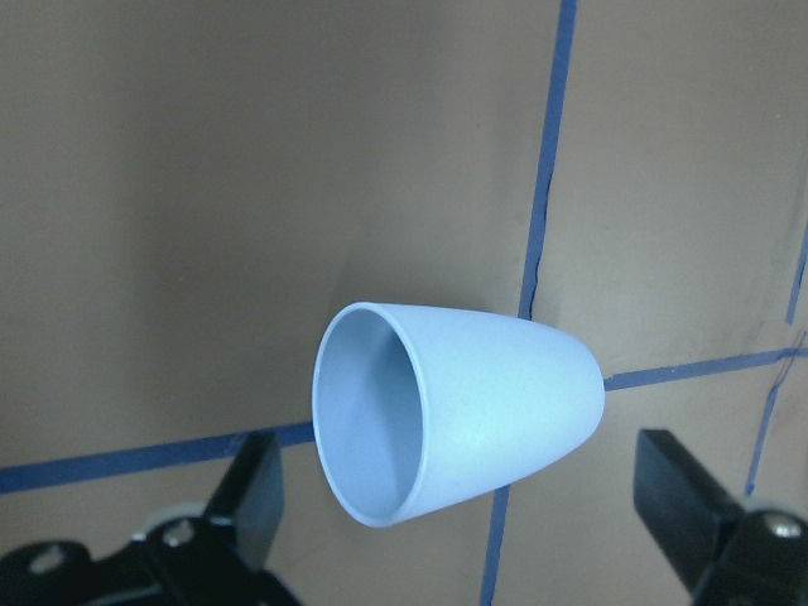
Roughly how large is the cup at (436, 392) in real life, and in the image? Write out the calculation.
True size ≈ 11.3 cm
Endpoints: (315, 433), (581, 344)
Size in the image = √((581 − 315)² + (433 − 344)²) = 280 px
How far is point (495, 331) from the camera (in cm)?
21.0
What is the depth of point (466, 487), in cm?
19.2
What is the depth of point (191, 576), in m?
0.088
